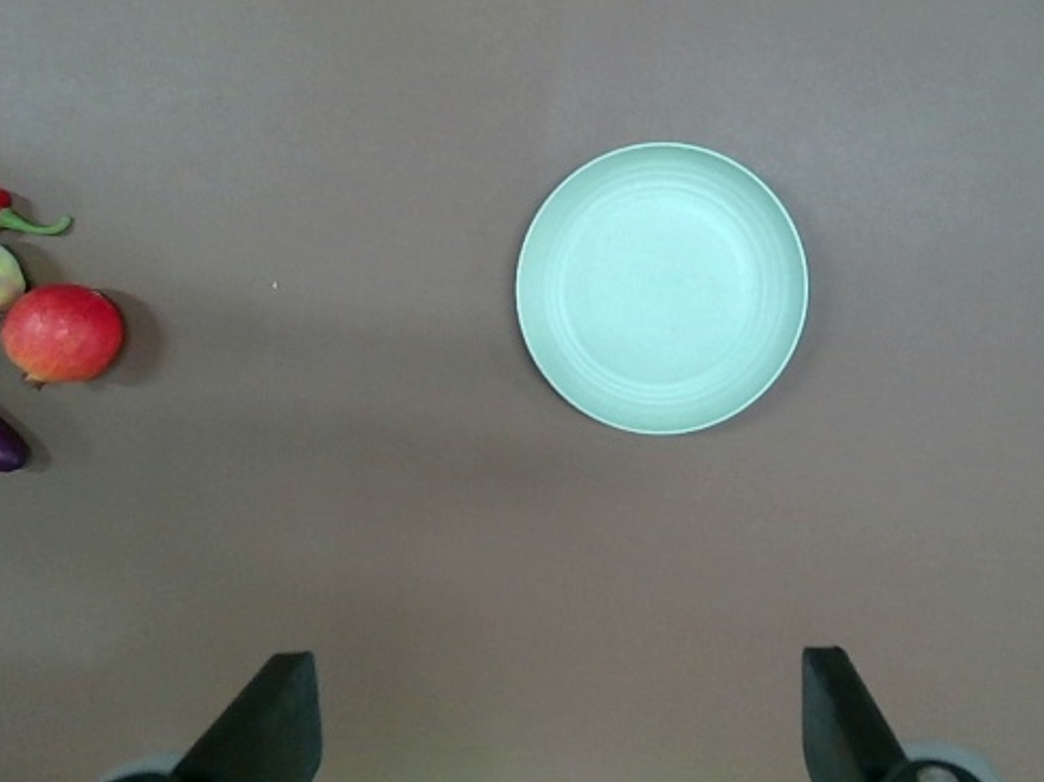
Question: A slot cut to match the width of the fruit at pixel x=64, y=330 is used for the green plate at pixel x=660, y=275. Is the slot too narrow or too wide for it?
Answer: Too narrow

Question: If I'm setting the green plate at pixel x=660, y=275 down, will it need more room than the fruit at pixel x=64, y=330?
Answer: Yes

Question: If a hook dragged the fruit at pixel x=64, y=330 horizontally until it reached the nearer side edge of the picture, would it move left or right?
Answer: Left

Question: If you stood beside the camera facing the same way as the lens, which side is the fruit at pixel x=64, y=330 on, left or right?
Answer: Left

